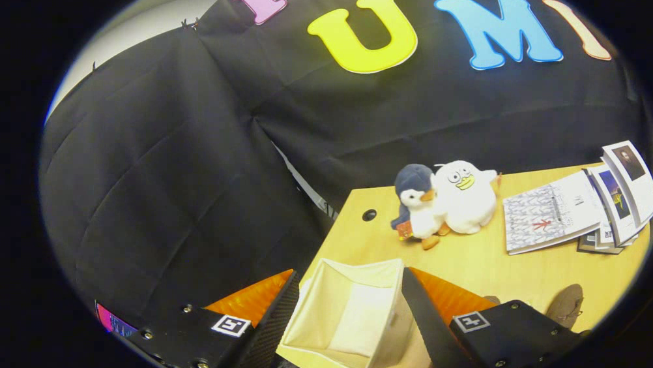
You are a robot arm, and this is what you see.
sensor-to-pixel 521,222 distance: 331 mm
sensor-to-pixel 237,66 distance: 805 mm
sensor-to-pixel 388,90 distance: 622 mm
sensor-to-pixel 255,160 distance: 979 mm
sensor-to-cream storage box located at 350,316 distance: 445 mm
